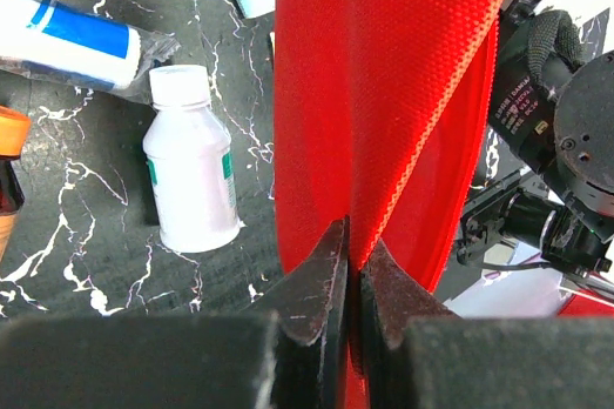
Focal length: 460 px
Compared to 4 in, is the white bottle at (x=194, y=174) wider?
no
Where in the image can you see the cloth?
(x=393, y=61)
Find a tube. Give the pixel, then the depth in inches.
(x=62, y=32), 7.6 in
